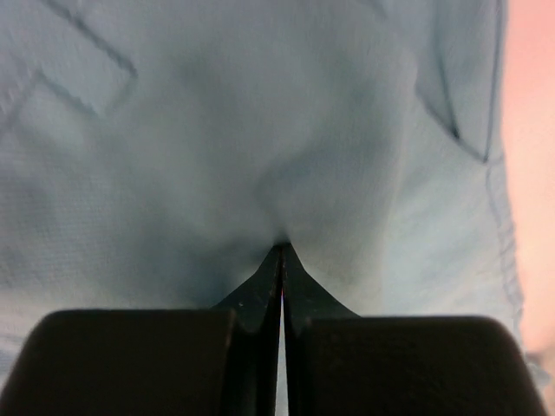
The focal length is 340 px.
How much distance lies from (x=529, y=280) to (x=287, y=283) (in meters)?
0.233

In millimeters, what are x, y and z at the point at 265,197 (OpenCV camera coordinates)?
(-6, -4, 125)

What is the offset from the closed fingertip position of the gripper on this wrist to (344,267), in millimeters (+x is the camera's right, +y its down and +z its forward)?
(31, 9, 12)

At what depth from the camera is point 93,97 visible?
0.089m

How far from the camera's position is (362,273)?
170 mm

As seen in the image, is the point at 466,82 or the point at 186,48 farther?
the point at 466,82

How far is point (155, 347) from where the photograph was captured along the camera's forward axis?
32 mm

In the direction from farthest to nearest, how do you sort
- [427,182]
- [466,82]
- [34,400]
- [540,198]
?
[540,198], [427,182], [466,82], [34,400]

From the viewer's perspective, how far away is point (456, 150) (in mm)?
144

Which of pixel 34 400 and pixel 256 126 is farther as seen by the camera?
pixel 256 126

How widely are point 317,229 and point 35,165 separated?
9.8cm

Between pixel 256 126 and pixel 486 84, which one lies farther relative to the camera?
pixel 486 84

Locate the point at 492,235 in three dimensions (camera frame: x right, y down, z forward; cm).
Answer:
(12.0, 1.5, 19.2)

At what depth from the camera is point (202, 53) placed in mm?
91

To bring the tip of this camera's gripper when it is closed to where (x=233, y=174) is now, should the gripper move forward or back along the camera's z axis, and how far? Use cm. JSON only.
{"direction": "back", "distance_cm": 3.4}

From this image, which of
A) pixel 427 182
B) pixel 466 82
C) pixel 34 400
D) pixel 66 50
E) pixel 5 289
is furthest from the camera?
pixel 427 182

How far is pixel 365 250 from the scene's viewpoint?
6.24 inches

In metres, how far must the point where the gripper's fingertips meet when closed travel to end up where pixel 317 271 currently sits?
0.022

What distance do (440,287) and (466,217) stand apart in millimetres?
54

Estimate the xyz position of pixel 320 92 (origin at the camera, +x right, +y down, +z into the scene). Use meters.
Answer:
(0.012, -0.037, 0.108)

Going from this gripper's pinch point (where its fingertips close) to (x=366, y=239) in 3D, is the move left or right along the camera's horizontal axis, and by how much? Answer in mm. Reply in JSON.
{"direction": "right", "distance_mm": 40}

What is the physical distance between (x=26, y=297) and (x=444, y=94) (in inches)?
6.31

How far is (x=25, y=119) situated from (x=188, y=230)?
5.7 cm

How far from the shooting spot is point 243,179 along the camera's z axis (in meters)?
0.118

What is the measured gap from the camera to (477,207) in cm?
17.3

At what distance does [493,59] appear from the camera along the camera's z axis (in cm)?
12.3

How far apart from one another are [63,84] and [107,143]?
1.8cm
